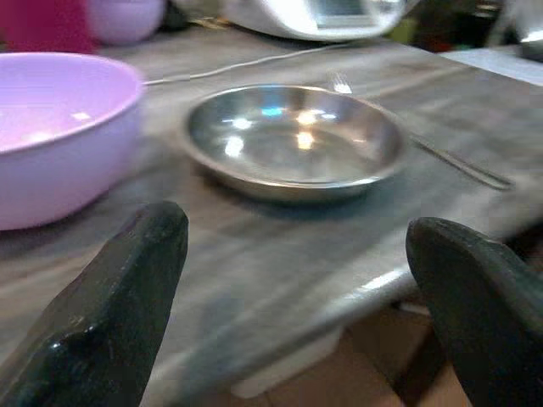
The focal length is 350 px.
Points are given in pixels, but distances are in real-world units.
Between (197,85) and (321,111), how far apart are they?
0.154m

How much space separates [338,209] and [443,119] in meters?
0.197

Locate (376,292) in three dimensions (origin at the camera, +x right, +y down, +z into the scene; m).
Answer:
(0.051, 0.045, 0.173)

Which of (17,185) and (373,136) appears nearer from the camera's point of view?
(17,185)

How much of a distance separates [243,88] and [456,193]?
17.7cm

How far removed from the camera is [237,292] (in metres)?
0.164

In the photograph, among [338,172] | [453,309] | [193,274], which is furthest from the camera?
[338,172]

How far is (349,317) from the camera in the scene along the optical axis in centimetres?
16.4

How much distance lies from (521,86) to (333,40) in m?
0.267

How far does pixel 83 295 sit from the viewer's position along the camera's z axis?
0.060 meters

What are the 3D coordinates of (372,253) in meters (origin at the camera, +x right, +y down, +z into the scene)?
(0.055, 0.027, 0.190)

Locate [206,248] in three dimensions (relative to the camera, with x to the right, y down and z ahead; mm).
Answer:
(-37, 24, 184)

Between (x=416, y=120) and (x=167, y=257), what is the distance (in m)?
0.308

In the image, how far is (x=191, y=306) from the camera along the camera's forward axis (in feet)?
0.515

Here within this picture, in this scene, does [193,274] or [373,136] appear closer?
[193,274]

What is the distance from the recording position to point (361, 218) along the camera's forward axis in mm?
211

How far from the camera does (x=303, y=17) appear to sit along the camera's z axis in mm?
496

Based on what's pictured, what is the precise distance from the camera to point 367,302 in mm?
169

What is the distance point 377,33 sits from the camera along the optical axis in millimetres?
557

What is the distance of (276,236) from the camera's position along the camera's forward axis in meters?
0.194

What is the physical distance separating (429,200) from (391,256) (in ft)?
0.216

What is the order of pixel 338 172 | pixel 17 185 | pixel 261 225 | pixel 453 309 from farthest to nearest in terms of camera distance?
pixel 338 172, pixel 261 225, pixel 17 185, pixel 453 309

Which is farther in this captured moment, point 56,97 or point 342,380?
point 342,380
